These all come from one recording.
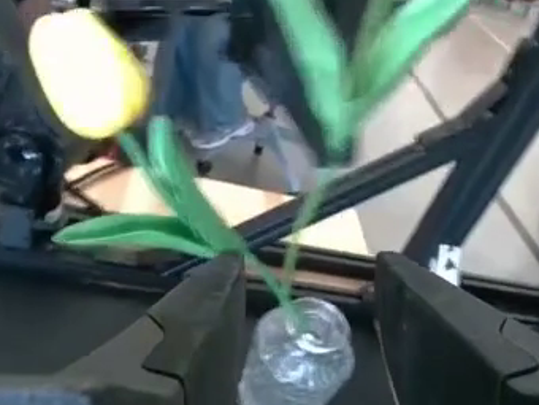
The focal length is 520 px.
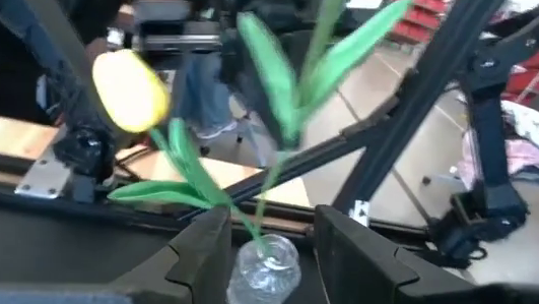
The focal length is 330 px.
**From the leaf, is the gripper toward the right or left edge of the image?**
right

